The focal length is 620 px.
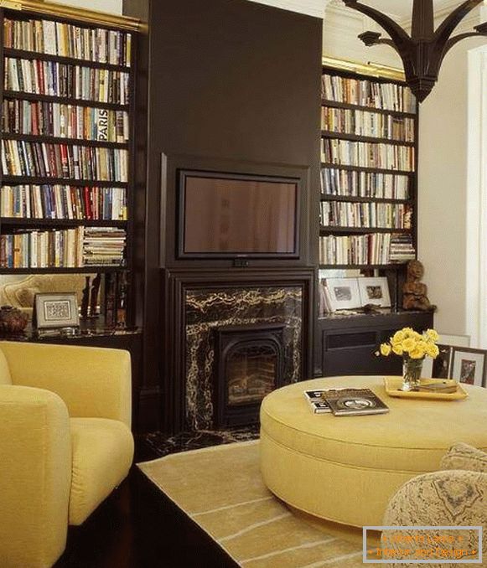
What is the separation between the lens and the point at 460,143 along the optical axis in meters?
4.91

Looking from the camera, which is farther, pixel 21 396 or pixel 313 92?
pixel 313 92

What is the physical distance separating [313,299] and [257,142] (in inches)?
45.7

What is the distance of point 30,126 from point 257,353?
2060 mm

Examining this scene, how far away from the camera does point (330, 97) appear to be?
4.81m

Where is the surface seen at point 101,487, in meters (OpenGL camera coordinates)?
(-0.51, -0.73, -2.24)

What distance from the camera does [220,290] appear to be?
13.3ft

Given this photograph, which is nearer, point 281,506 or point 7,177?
point 281,506

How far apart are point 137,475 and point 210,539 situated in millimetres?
835

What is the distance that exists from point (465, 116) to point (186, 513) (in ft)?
12.4

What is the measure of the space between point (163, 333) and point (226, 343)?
0.44 m

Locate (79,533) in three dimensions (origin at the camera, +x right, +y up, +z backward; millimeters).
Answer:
(-655, -995, -2477)

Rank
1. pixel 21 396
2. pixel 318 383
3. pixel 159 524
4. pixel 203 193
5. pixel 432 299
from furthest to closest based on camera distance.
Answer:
pixel 432 299
pixel 203 193
pixel 318 383
pixel 159 524
pixel 21 396

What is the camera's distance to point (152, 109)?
384cm

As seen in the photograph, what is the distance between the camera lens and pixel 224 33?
13.4 ft

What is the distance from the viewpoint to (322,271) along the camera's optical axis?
16.6ft

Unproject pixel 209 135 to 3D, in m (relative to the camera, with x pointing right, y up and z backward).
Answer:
(-0.22, 0.97, -4.04)

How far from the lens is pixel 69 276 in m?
4.09

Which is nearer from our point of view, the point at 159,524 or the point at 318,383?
the point at 159,524

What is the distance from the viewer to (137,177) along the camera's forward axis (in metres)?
3.99

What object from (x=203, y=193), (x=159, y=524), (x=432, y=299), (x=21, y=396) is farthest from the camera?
(x=432, y=299)

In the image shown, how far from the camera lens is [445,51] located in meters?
2.72

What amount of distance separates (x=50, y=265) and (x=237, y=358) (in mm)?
1355
